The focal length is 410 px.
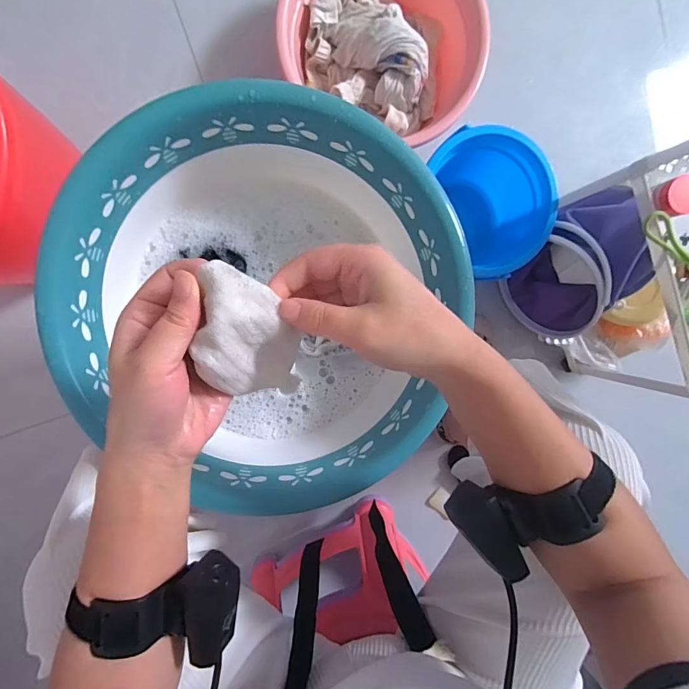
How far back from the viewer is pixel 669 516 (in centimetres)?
112.6

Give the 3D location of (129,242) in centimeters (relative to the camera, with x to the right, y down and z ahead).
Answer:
(-22.2, -10.4, 43.1)

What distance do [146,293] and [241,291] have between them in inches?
2.34

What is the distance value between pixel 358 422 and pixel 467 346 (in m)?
0.260

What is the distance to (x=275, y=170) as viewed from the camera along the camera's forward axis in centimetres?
44.1

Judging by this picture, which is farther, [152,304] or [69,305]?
[69,305]

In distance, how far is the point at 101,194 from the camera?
0.360 metres

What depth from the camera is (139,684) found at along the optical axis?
245mm

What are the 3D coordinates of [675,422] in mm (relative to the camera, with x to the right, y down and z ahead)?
(843, 203, 1035)

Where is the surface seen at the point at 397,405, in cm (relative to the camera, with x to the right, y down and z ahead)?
(5.6, 6.4, 42.1)

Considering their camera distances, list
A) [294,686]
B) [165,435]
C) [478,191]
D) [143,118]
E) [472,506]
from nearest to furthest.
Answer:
[165,435], [472,506], [143,118], [294,686], [478,191]

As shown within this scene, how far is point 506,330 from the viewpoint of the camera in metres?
0.850

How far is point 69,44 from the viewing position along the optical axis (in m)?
0.724

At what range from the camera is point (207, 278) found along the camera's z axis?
22.4 cm

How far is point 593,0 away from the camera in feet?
2.486

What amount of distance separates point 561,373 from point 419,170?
605mm

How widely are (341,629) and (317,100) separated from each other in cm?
63.0

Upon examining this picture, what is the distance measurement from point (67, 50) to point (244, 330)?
80.6cm

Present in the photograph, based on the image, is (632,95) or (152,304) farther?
(632,95)

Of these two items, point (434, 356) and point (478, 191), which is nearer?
point (434, 356)

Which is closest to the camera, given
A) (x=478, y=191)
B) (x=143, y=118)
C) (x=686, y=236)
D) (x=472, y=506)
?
(x=472, y=506)

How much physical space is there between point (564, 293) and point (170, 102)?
0.645 metres

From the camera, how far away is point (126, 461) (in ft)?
0.754
